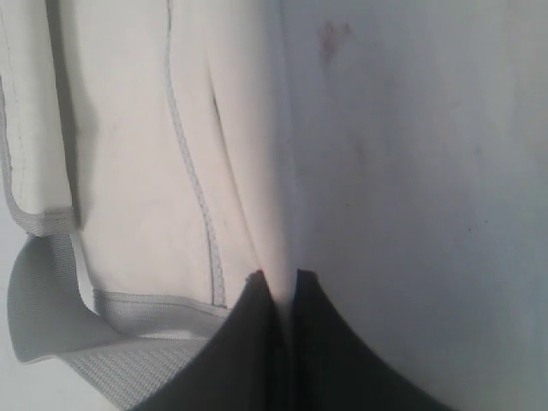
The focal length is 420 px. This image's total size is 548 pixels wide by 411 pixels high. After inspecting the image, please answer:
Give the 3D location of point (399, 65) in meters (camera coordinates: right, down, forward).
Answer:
(0.047, -0.045, 0.159)

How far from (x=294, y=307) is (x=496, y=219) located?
0.102 m

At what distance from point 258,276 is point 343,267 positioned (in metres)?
0.057

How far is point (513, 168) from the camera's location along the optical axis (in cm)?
15.9

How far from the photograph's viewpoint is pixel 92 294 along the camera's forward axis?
18.1 centimetres

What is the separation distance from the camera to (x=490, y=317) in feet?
0.528

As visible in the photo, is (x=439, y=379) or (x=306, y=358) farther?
(x=439, y=379)

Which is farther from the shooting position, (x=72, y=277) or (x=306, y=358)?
(x=72, y=277)

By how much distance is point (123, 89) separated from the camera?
6.69 inches

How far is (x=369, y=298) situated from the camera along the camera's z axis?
0.160 m

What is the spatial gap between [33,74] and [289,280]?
120mm

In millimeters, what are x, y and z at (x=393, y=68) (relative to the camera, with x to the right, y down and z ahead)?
(45, -44, 159)

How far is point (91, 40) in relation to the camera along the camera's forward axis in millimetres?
170

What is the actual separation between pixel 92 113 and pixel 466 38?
0.489ft

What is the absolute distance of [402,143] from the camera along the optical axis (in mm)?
160

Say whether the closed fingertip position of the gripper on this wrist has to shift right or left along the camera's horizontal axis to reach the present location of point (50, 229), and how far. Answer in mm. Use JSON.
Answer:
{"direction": "left", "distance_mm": 85}

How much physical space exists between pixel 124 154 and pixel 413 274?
12.3 cm

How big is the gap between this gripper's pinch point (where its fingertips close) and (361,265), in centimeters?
5.2

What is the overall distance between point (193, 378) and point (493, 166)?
137mm

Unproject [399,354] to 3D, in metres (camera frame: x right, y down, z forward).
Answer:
(0.048, 0.064, 0.161)

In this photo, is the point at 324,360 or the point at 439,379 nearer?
the point at 324,360

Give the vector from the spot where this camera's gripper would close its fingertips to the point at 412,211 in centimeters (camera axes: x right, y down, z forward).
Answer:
(5.1, -2.3, 4.0)

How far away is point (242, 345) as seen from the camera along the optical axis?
0.079 metres

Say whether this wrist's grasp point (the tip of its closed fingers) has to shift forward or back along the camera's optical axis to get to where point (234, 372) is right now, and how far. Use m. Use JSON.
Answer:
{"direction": "back", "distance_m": 0.049}

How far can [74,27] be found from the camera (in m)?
0.170
